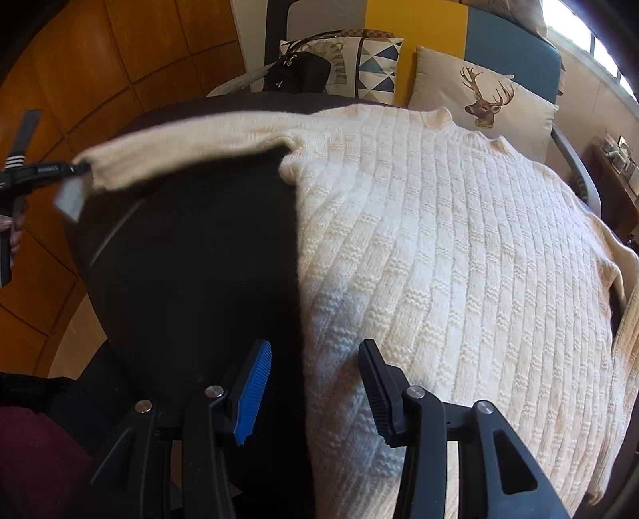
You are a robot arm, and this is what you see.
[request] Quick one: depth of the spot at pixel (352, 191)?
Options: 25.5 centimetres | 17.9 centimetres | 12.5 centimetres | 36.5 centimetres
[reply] 17.9 centimetres
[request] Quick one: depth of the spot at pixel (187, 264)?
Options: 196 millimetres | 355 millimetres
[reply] 196 millimetres
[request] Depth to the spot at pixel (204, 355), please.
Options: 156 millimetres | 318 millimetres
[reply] 156 millimetres
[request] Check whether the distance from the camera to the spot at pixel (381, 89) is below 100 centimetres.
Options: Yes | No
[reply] Yes
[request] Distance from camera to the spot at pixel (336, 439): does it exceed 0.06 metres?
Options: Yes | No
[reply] Yes
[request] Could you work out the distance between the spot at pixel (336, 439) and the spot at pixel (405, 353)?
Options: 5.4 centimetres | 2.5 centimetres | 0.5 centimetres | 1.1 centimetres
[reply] 5.4 centimetres
